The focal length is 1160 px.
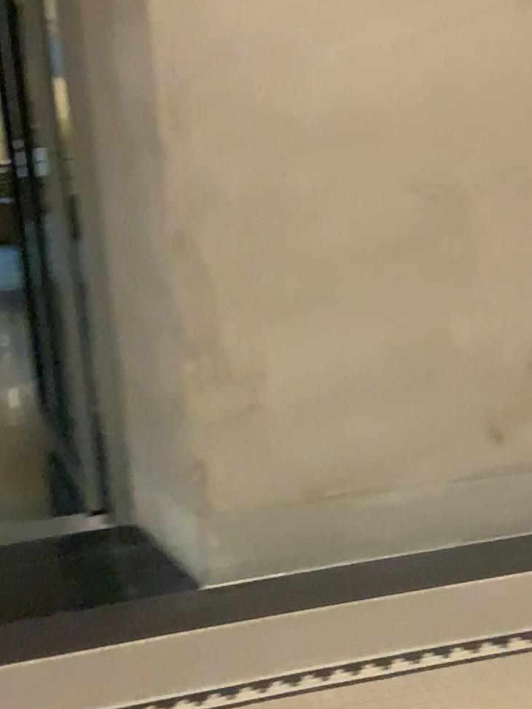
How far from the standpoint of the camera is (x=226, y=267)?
128 inches

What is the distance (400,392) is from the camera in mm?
3468

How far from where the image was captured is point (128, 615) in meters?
3.29

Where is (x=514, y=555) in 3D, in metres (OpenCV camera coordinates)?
(0.75, 0.61, 3.50)

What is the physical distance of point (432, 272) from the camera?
3400 millimetres

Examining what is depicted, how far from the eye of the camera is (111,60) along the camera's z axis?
3247 millimetres

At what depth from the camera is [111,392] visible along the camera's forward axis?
12.4 feet

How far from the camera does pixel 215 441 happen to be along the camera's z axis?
3374 mm

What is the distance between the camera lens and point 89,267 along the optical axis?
11.8ft

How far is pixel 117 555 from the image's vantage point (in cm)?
374

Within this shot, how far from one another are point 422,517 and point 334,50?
143 cm

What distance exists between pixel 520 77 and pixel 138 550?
188cm

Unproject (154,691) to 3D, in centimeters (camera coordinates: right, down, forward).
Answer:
(-28, 84, 289)

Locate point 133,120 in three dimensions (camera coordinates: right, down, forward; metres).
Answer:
(-0.37, -0.66, 3.29)
